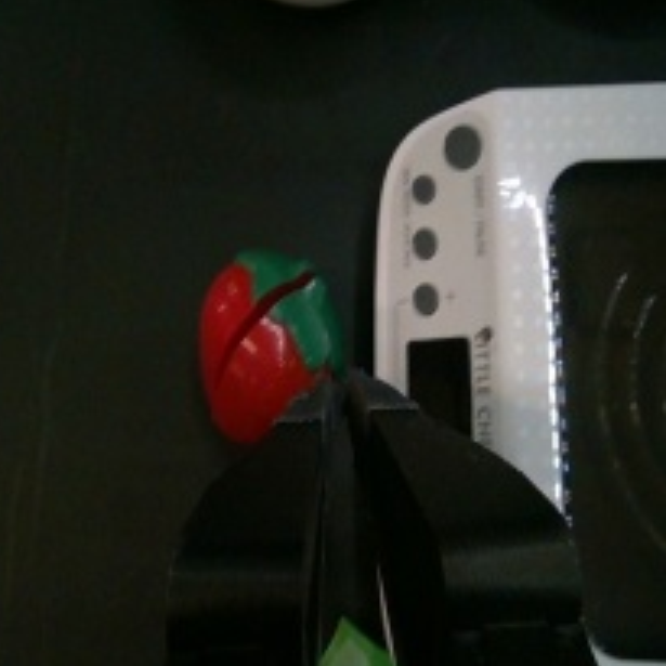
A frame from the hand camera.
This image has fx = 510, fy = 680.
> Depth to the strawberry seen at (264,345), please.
approximately 161 mm
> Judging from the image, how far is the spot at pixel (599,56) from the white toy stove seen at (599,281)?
approximately 86 mm
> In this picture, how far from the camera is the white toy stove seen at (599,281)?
approximately 165 mm
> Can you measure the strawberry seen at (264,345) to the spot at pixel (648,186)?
approximately 131 mm
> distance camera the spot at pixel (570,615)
approximately 72 mm
